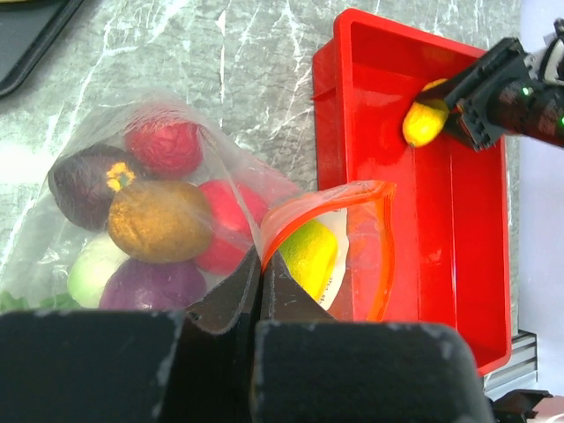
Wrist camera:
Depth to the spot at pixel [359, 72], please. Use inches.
About 17.4 inches.
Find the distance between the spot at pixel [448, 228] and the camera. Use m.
Maybe 0.535 meters.
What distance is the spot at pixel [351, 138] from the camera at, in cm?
It's about 34.4 centimeters away.
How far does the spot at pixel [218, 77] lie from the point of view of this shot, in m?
Around 0.357 meters.
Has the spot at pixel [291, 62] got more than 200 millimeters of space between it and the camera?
yep
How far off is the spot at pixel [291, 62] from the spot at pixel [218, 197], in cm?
I'd say 22.5 centimeters.
